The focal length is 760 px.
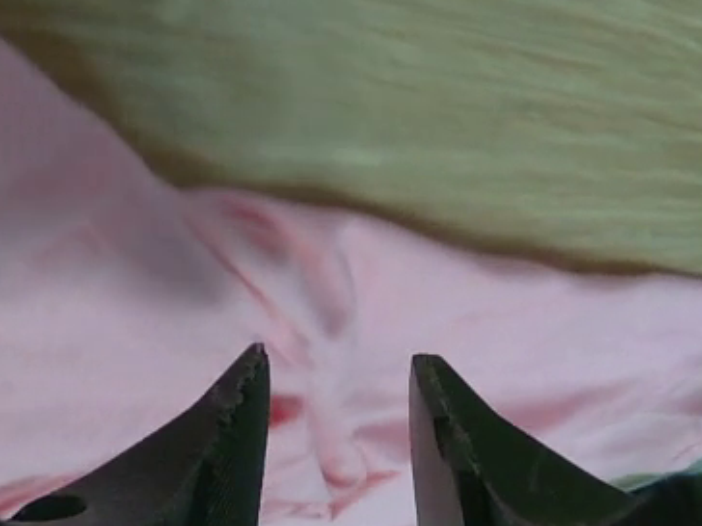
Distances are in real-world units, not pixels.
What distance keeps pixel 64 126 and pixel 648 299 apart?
25.2 centimetres

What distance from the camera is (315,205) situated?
174mm

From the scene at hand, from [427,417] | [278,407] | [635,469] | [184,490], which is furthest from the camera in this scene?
[635,469]

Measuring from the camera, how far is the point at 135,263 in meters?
0.148

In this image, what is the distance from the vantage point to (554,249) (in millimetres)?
246

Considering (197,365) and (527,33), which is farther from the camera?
(197,365)

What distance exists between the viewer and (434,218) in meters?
0.201

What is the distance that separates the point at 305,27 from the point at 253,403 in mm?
67

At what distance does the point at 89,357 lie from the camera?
165 millimetres

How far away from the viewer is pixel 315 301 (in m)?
0.184

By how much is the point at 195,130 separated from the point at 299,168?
28mm

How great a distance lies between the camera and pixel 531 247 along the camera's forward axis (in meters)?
0.238

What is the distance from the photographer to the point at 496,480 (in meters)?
0.079

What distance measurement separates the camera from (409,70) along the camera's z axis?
155 mm

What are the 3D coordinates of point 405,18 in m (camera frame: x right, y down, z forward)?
(0.010, -0.047, 0.144)

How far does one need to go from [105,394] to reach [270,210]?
6.0 centimetres

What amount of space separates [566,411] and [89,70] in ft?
0.985

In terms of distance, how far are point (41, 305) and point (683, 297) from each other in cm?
27.2

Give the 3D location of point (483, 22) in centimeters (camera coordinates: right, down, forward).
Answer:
(2.7, -4.9, 15.3)

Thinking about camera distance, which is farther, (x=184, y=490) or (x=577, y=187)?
(x=577, y=187)

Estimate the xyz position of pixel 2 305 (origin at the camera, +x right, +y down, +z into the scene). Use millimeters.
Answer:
(-64, 8, 139)

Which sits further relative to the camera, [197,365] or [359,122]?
[197,365]

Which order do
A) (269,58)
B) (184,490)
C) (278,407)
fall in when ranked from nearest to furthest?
1. (184,490)
2. (269,58)
3. (278,407)
